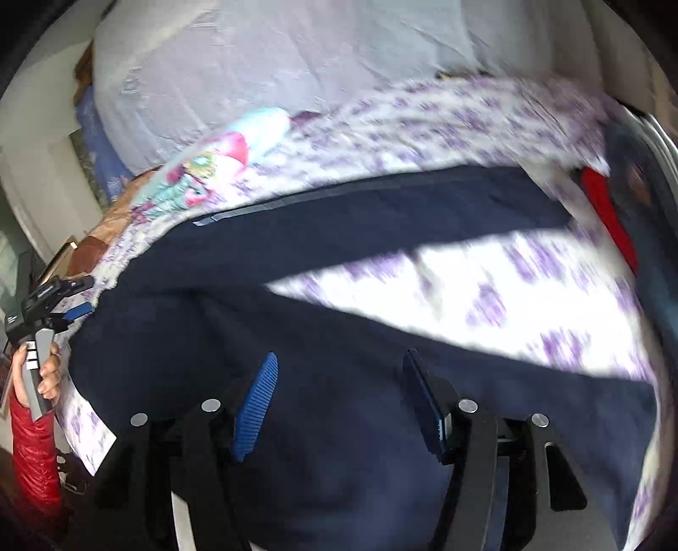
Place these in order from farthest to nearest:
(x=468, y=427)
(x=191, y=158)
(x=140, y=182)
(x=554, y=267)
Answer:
(x=140, y=182) → (x=191, y=158) → (x=554, y=267) → (x=468, y=427)

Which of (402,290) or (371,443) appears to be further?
(402,290)

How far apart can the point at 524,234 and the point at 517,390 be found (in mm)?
171

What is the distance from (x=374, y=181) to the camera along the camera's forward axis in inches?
14.44

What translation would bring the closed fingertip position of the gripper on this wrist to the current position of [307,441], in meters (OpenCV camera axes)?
(-0.023, 0.062, 0.018)

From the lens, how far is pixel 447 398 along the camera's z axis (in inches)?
3.08

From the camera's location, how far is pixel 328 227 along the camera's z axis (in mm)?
305

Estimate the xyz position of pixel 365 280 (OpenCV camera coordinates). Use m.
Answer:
(0.022, -0.008, 0.236)

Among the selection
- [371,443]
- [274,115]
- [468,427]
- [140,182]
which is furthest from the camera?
[140,182]

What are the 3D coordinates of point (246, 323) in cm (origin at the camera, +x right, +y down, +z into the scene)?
(-8.4, 3.0, 22.1)

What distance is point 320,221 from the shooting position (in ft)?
1.040

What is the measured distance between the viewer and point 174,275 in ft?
1.021

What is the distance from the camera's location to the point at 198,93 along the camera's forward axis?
2.046 feet

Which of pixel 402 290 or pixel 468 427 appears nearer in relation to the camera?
pixel 468 427

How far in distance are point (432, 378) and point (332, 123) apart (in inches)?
27.62

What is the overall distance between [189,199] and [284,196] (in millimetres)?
260

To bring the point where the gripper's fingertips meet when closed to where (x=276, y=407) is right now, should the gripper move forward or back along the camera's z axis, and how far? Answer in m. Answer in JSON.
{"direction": "forward", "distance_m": 0.038}

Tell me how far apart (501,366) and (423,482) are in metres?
0.093

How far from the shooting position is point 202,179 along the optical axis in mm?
465

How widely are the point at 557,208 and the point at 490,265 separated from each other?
0.521 ft

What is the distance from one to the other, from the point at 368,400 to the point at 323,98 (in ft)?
2.640

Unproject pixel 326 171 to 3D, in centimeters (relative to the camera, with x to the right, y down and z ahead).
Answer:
(-2.6, -21.7, 44.9)

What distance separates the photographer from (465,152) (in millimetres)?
380

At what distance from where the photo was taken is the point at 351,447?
0.140m

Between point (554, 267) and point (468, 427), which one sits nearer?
point (468, 427)

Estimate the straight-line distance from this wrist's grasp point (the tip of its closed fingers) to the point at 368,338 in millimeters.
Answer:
66

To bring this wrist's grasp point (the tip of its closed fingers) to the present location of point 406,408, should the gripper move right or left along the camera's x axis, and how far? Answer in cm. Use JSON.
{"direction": "right", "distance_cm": 4.0}
